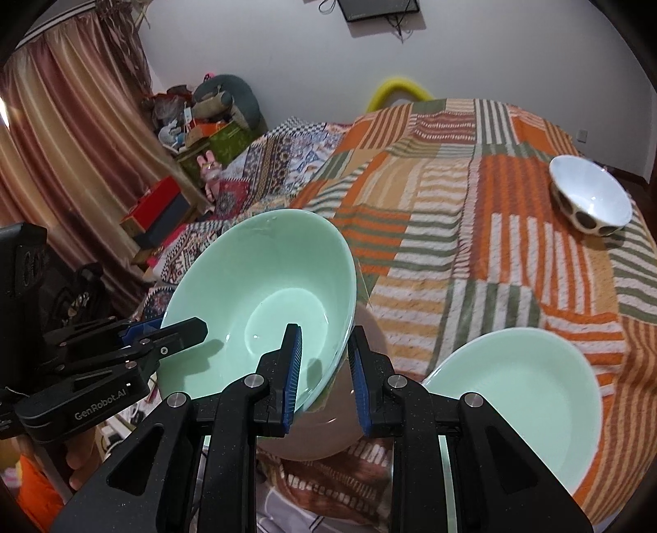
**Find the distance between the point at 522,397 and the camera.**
~5.5 inches

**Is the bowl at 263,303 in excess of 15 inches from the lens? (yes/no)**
No

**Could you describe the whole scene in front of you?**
Your black gripper, with blue pads on its fingers, is in front of a surface covered with a colourful striped patchwork cloth, and a mint-green bowl is tilted near the fingers. Other dishes rest on the cloth, including a pale green one on the right and a white one with dark spots further back. Behind them are a striped curtain, a pile of assorted items with soft toys, and a plain pale wall.

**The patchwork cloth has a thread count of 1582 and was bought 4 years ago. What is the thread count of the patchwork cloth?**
1582

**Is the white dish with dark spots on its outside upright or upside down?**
It is upright.

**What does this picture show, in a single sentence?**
It shows a black two-fingered gripper by a tilted mint-green bowl, with more dishes on a patchwork cloth in a room with a striped curtain.

